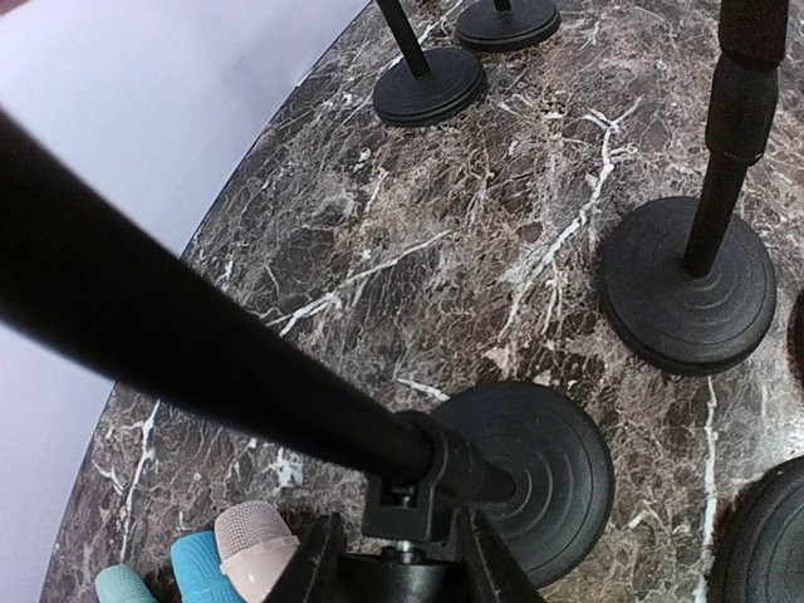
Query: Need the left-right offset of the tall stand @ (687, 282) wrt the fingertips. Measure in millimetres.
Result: About 153mm to the right, I think.
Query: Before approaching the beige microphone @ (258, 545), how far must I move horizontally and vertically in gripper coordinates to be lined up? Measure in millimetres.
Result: Move the gripper 74mm to the left and 110mm down.
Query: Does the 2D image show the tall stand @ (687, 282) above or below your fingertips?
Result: In the 2D image, the tall stand @ (687, 282) is above the fingertips.
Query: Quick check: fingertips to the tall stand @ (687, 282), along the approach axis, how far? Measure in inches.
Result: Still 4.6in.
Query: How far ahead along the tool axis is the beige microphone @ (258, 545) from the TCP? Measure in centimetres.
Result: 6.4cm along the approach axis.
